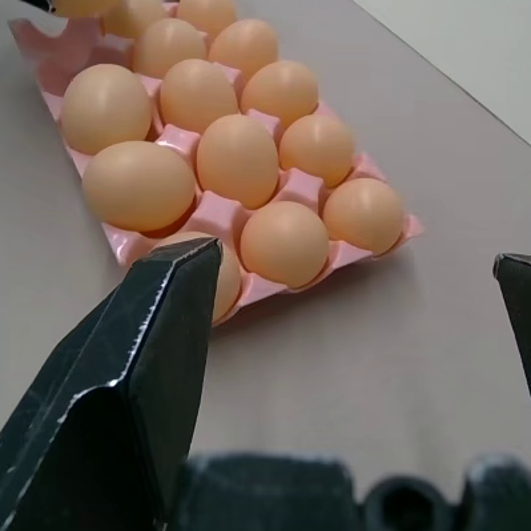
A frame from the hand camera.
Measure the width of the egg at [285, 237] from the image. A rough figure will do.
39 mm.
What depth would a depth sensor at the camera report for the egg at [285, 237]? A rough figure will do.
225 mm.
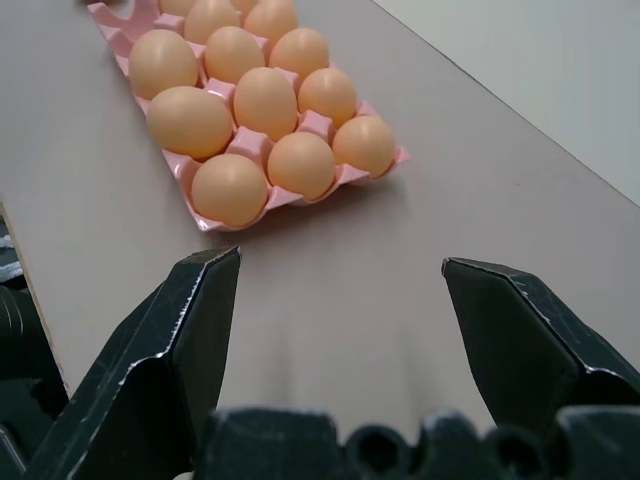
What depth would a depth sensor at the camera report for the egg at [190, 122]? A rough figure will do.
219 mm.
